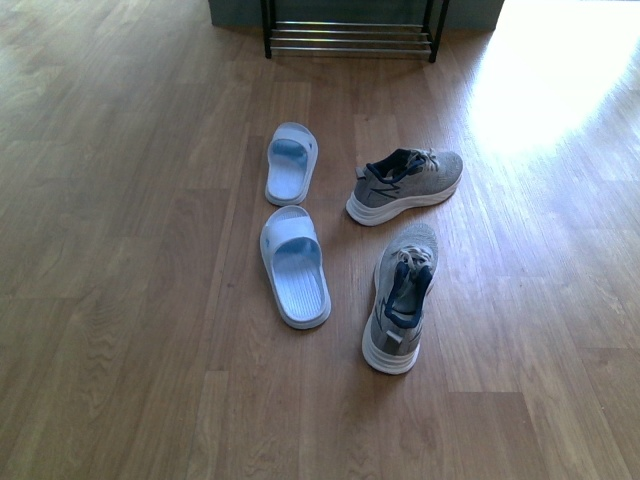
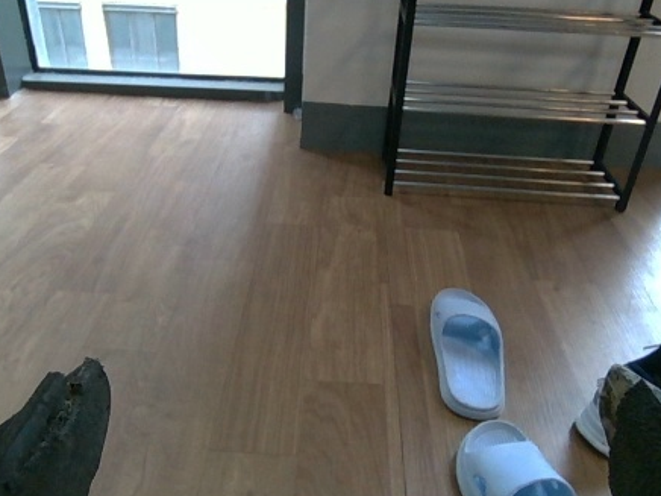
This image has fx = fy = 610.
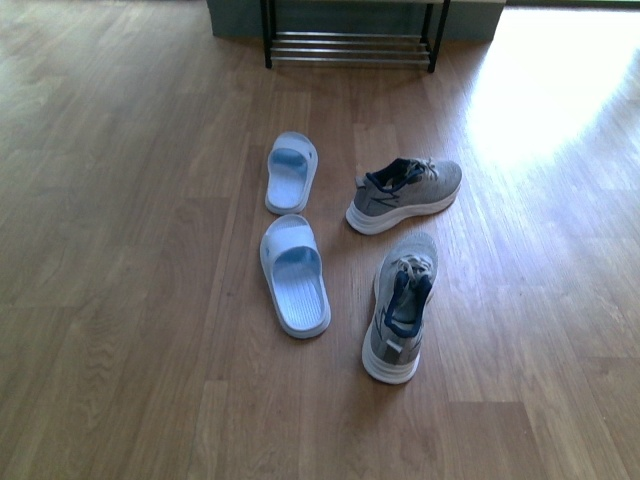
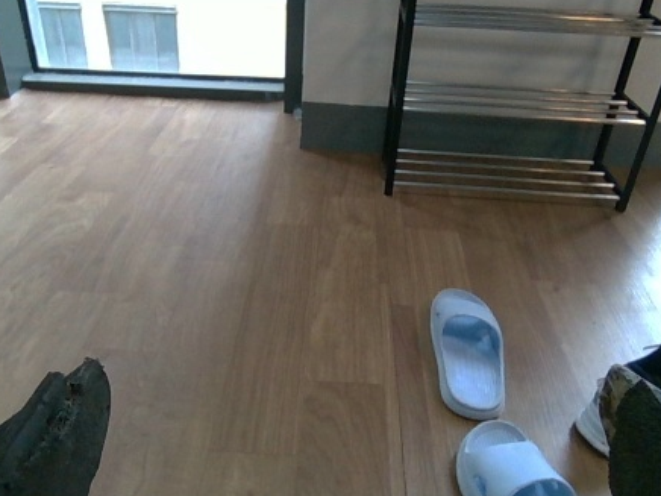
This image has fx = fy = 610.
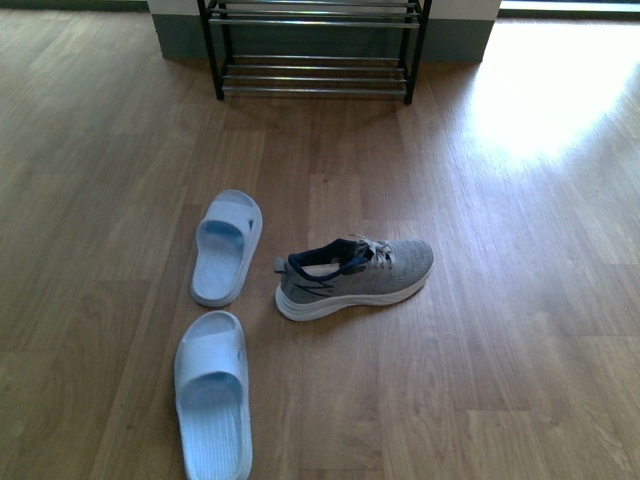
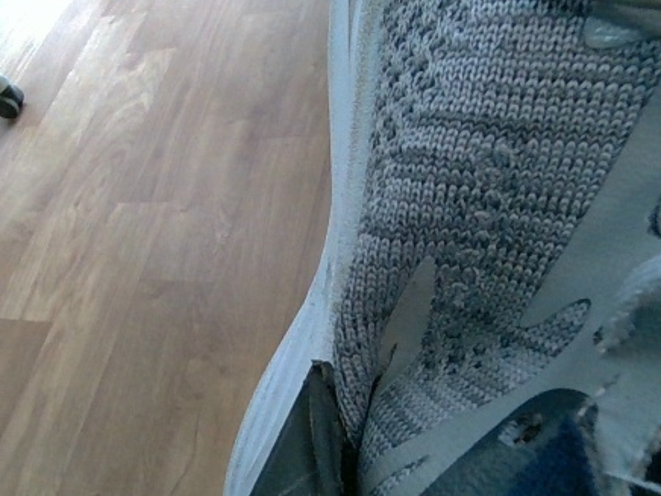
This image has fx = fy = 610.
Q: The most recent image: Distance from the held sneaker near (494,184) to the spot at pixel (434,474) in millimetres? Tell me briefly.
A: Best guess: 37 mm.
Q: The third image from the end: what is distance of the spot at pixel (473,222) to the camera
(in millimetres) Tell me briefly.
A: Looks like 1180 mm.
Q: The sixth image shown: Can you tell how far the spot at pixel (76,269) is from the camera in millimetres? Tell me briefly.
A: Roughly 814 mm.
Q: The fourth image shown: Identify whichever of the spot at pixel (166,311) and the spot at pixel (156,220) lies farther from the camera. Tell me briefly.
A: Looks like the spot at pixel (156,220).
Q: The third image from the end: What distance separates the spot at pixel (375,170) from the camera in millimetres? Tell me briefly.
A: The camera is 1370 mm from the spot at pixel (375,170).
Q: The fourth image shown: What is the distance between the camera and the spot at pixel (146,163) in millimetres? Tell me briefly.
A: Depth: 1391 mm.
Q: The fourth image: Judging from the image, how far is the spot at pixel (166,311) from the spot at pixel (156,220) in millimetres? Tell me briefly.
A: Approximately 302 mm.
